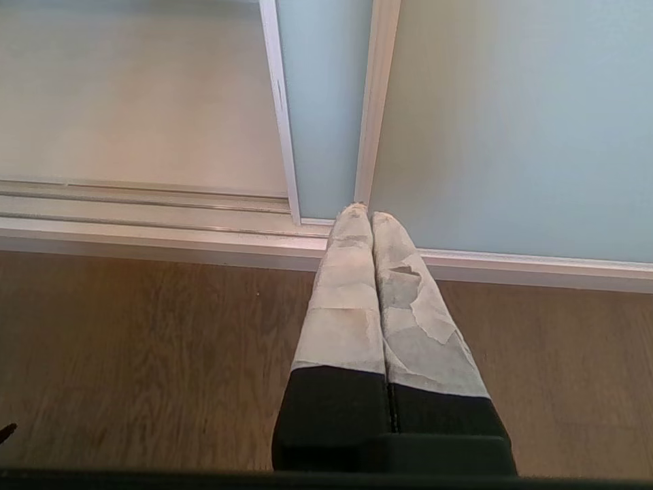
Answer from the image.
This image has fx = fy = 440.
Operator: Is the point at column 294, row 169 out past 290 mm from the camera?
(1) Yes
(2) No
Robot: 1
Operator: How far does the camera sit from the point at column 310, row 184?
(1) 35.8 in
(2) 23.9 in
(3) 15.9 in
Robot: 2
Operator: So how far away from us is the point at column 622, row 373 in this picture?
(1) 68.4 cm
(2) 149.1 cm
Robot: 1
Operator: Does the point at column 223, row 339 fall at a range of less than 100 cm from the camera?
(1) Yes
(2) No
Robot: 1
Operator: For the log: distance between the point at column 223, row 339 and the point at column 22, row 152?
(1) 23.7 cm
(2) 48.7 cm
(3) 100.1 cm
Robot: 2
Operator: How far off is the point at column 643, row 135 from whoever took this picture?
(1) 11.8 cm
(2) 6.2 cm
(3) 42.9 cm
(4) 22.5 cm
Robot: 3
